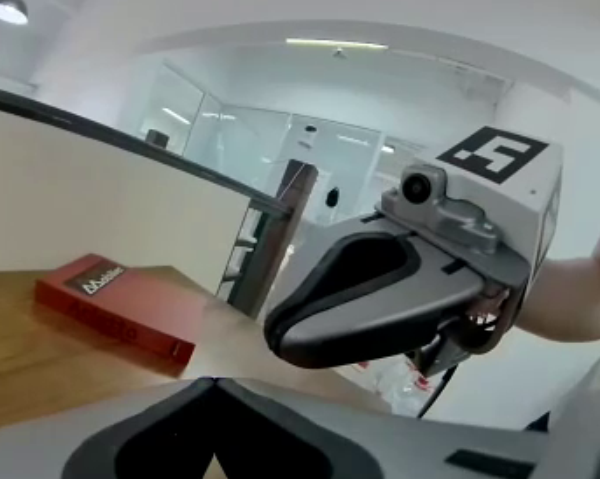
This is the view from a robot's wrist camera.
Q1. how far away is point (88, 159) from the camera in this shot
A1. roughly 34cm

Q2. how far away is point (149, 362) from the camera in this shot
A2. roughly 28cm

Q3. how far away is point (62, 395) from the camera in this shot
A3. roughly 16cm

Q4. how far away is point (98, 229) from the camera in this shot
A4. roughly 40cm

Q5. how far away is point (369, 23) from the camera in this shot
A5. roughly 138cm

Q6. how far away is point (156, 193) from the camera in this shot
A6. roughly 51cm

